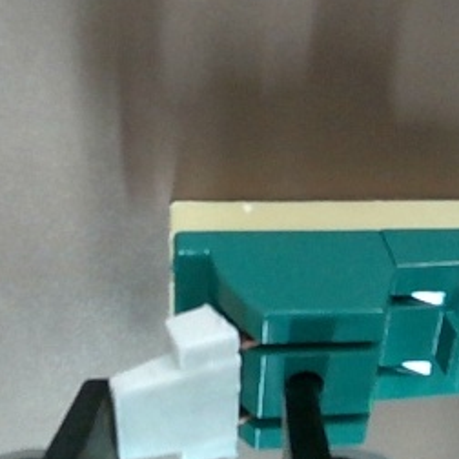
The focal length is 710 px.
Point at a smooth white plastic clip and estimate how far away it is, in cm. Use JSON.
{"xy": [177, 403], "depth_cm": 15.3}
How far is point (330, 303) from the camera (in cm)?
15.2
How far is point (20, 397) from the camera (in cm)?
20.9
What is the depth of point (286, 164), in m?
0.184
